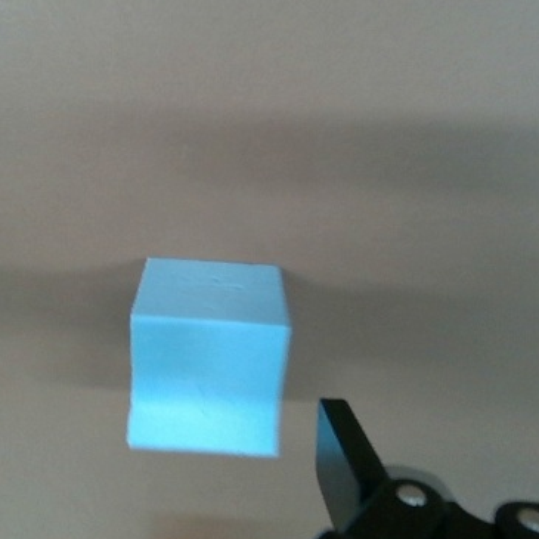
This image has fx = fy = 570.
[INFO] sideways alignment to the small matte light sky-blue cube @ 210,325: 0.018 m to the right
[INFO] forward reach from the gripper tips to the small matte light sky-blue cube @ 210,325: 0.053 m
